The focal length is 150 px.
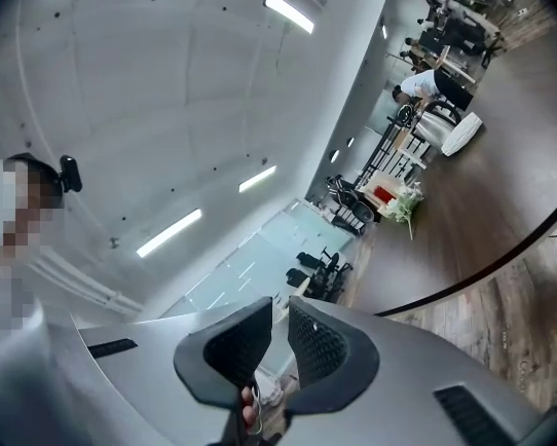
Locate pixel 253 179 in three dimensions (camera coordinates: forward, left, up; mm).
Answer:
(2995, 499, 872)

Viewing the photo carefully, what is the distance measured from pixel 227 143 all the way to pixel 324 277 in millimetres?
3335

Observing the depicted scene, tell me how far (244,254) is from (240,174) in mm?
1927

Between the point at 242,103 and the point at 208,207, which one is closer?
the point at 242,103

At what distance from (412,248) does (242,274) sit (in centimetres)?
300.6

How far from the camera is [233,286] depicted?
2.84 metres

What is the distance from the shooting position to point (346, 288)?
2.64m

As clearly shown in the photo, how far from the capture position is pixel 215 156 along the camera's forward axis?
2923 mm

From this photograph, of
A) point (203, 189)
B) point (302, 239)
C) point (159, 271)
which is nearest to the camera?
point (159, 271)

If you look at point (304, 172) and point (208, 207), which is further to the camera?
point (304, 172)

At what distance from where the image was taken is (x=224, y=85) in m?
2.03

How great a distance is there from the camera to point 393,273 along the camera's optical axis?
0.45 m

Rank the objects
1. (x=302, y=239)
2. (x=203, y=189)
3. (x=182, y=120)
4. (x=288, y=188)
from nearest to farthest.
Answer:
(x=182, y=120) → (x=203, y=189) → (x=302, y=239) → (x=288, y=188)

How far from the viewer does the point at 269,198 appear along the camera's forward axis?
14.708 ft

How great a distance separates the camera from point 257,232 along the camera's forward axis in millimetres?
3703

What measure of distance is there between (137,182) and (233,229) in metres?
2.22

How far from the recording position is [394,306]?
0.33m

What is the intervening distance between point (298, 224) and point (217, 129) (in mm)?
2965

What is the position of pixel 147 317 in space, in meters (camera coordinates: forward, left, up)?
(2.048, 2.371, -1.720)

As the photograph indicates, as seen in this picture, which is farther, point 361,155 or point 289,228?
point 361,155

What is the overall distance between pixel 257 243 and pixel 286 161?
2.49 metres

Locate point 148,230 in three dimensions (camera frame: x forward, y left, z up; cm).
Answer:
(242.9, 247.0, -15.1)

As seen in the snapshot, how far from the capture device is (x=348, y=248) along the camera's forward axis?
161.06 inches
